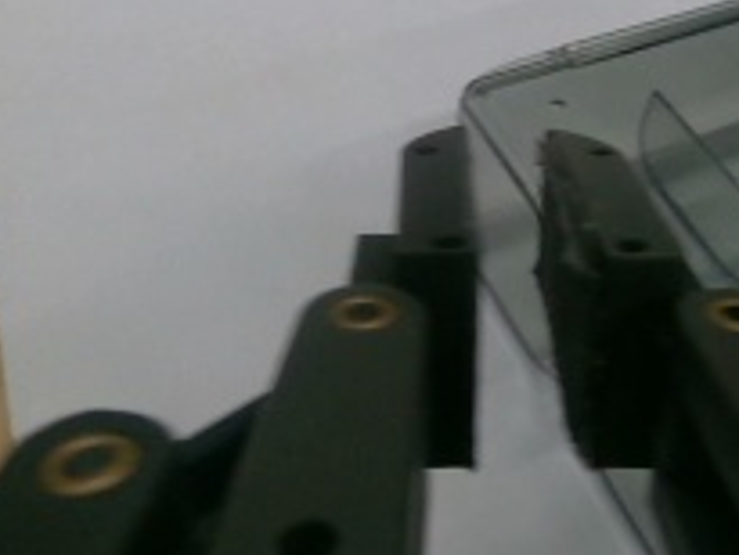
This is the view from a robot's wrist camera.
In camera coordinates, pixel x=686, y=387 has a depth of seven centimetres.
From the viewpoint of this photo, pixel x=459, y=48 is twenty-five centimetres away.
The estimated depth of pixel x=701, y=383 from the camera is seven centimetres.
Between pixel x=319, y=84 and pixel x=275, y=308, the nearer to the camera turns out to be pixel x=275, y=308.
Pixel x=326, y=221 sits twenty-one centimetres from the camera.
